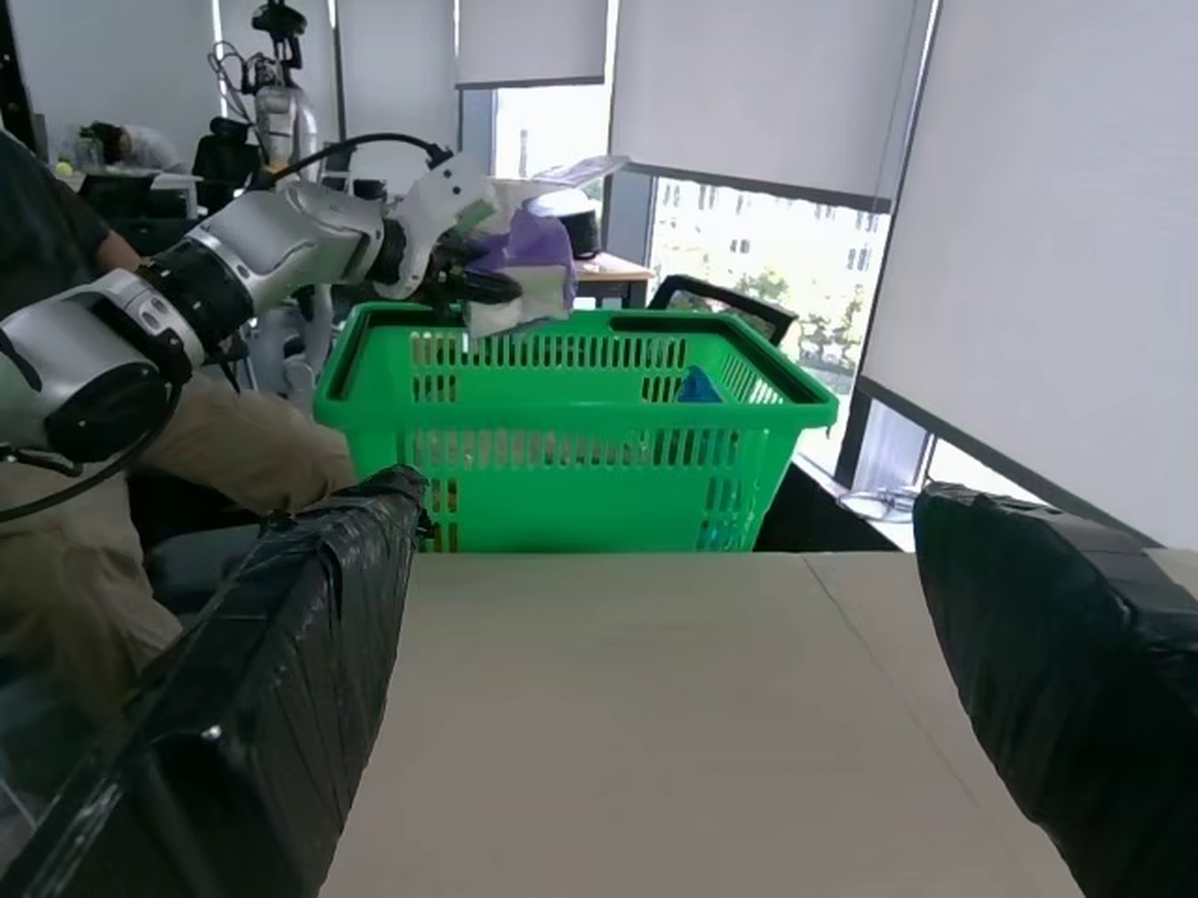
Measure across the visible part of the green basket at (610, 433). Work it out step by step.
Physical span ~ 35.7 cm
Edge pixels: (329, 424), (797, 439)
Apparent span = sqrt((797 - 329)**2 + (439 - 424)**2) = 468 px
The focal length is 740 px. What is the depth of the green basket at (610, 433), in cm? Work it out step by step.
Distance from the camera = focal length * physical span / apparent span = 740 * 35.7 / 468 = 56.4 cm
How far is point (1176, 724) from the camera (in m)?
0.058
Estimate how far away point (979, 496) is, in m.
0.087
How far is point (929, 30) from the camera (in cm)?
112.9
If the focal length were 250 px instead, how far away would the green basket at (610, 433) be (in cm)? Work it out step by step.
Distance from the camera = focal length * physical span / apparent span = 250 * 35.7 / 468 = 19.1 cm
